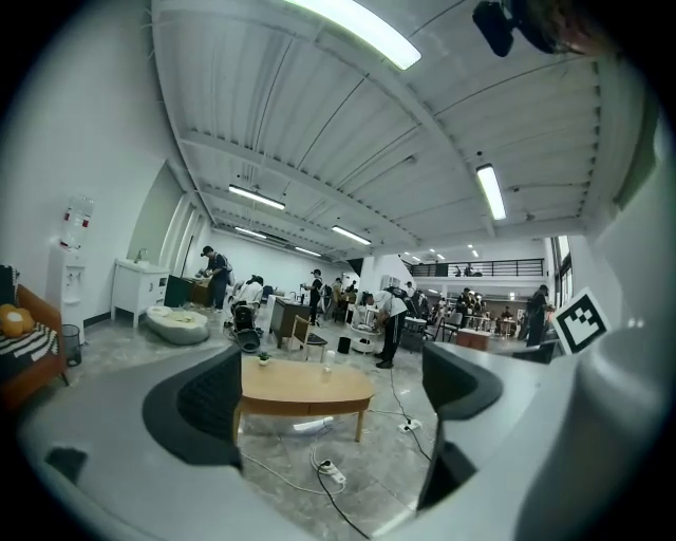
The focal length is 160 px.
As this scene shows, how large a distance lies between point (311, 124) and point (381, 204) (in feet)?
6.32

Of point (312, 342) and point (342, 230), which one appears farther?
point (342, 230)

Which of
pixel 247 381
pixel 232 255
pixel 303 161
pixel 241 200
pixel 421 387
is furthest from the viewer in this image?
pixel 232 255

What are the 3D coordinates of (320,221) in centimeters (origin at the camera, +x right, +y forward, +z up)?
(-46.2, 432.2, 133.3)

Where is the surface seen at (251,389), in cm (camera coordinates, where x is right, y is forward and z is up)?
(-46.4, 68.7, -65.5)

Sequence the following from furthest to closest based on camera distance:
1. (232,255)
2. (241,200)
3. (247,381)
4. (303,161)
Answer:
1. (232,255)
2. (241,200)
3. (303,161)
4. (247,381)

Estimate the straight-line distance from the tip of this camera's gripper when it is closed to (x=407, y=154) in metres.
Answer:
2.37

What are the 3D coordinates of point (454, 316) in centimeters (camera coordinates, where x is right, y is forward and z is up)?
(281.5, 324.5, -113.6)

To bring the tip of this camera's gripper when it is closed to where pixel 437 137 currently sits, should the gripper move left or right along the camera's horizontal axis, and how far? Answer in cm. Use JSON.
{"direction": "right", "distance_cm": 101.7}

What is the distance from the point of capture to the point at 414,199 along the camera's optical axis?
2535 mm

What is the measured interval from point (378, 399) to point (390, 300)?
1609 millimetres

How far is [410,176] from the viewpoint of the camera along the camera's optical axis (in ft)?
6.78

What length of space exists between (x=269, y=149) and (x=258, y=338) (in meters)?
2.85

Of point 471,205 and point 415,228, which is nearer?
point 471,205

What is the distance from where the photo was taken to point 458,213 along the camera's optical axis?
8.280 feet

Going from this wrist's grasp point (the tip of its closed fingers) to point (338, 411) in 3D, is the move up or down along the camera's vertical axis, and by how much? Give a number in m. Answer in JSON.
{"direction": "down", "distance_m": 0.815}

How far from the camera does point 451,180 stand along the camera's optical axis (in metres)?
1.85

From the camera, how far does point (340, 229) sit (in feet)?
12.44

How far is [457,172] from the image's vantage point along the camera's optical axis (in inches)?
66.12

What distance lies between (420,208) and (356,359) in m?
3.02

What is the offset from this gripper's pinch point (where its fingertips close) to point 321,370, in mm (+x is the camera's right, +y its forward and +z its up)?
(-130, 1018, -741)

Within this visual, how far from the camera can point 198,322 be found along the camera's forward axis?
5.770ft

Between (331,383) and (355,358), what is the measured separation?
6.055 ft

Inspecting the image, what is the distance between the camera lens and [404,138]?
4.840 feet

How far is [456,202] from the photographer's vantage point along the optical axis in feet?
7.37

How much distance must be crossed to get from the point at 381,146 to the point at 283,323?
289.4cm

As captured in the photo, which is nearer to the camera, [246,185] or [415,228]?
[246,185]
